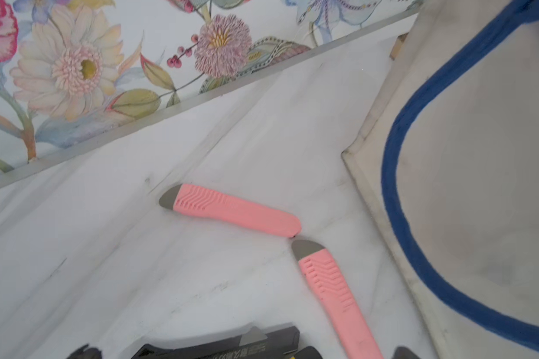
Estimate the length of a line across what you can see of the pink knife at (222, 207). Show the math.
Actual span ~ 15.6 cm
Edges: (163, 194), (300, 225)
Span in the image = sqrt((300 - 163)**2 + (225 - 194)**2) = 140 px
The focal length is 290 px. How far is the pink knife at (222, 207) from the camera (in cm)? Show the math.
Distance from the camera = focal length * actual span / span in the image = 290 * 15.6 / 140 = 32.3 cm
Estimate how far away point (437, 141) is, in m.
0.22
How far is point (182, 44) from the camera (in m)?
0.38
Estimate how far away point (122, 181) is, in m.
0.35
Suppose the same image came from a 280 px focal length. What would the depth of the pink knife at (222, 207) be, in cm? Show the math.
Distance from the camera = focal length * actual span / span in the image = 280 * 15.6 / 140 = 31.2 cm
